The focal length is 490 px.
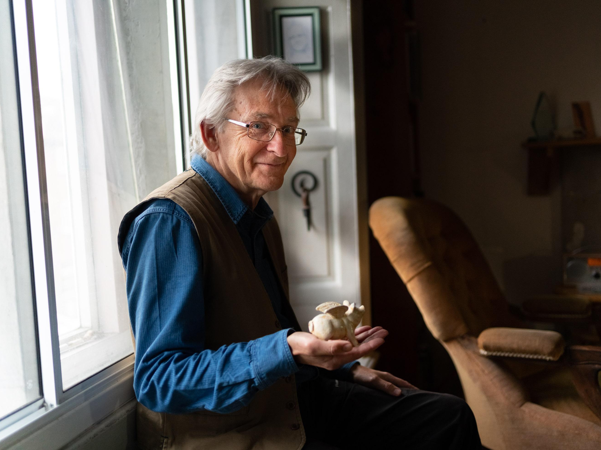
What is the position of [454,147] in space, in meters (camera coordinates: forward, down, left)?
(2.94, -0.46, -0.93)

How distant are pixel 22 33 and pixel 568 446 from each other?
65.4 inches

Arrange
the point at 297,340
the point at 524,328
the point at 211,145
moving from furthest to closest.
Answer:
the point at 524,328, the point at 211,145, the point at 297,340

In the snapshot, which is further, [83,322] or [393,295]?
[393,295]

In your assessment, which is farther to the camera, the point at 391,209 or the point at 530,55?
the point at 530,55

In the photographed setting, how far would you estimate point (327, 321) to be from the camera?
0.79 metres

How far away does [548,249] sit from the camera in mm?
2809

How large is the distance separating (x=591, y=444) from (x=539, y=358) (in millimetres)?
262

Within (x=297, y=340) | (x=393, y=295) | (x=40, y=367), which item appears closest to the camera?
(x=297, y=340)

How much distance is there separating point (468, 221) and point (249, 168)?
7.18 ft

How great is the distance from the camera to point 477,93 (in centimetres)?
288

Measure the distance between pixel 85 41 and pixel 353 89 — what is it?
108 cm

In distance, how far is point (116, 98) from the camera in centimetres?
122

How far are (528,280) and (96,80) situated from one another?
2.57 meters

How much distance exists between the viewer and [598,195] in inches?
105

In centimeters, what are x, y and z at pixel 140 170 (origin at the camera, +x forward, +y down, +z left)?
(132, -14, 42)

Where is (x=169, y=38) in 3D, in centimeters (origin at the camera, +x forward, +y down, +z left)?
(147, -55, 39)

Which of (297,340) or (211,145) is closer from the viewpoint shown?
(297,340)

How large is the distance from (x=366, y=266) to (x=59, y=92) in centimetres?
133

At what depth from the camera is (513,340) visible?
145 centimetres

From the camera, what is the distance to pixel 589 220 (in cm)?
269

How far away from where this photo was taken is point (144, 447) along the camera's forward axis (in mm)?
1053

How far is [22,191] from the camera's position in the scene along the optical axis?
2.91 ft
